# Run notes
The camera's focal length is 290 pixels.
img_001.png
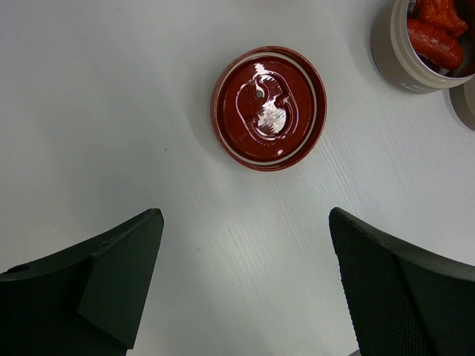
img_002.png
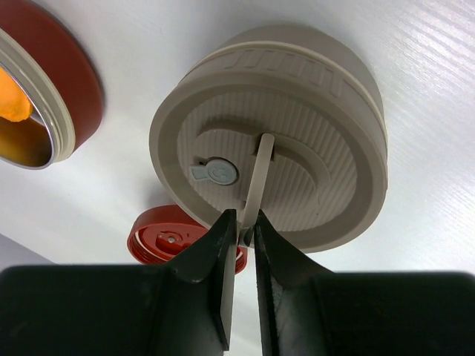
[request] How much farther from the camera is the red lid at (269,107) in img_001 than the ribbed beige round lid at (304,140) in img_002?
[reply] 16cm
